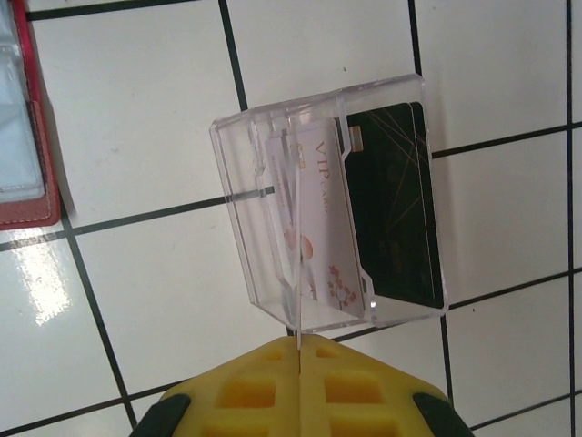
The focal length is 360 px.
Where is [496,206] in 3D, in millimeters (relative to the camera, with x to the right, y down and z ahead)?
(131, -10, 226)

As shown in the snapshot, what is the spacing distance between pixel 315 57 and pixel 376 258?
0.109m

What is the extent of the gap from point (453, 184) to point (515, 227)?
5.6 centimetres

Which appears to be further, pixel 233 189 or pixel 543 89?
pixel 543 89

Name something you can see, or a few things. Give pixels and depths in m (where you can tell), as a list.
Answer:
- pale card [326,218]: 0.164 m
- black card [400,208]: 0.152 m
- clear box [245,237]

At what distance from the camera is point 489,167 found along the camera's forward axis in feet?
0.723

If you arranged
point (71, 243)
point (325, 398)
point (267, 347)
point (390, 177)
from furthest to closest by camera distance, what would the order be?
point (71, 243)
point (390, 177)
point (267, 347)
point (325, 398)

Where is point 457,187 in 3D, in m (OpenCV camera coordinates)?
(0.102, -0.022, 0.219)

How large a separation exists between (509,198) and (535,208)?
22 mm

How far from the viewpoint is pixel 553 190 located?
9.15 inches

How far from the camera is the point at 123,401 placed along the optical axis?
0.204 metres

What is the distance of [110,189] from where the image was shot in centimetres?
18.1

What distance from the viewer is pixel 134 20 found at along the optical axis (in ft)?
0.555

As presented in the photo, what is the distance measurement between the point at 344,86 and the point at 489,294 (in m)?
0.166

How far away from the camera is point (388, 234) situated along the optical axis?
0.159m

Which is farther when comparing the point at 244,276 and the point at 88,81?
the point at 244,276

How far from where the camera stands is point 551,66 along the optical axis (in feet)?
0.706

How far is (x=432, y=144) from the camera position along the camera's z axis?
0.210 m
